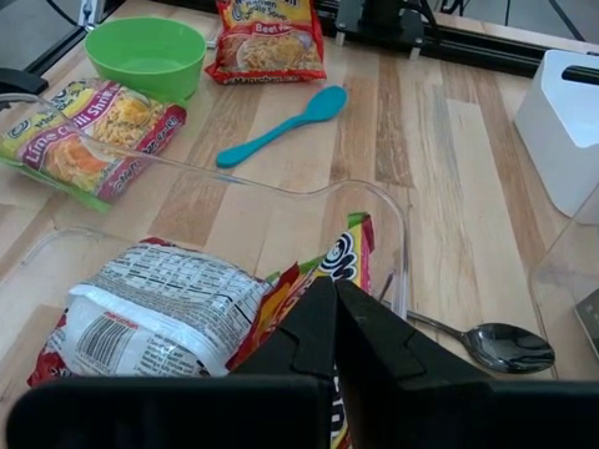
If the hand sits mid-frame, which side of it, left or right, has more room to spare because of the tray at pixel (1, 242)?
Right
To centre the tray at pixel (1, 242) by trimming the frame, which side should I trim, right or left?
Right
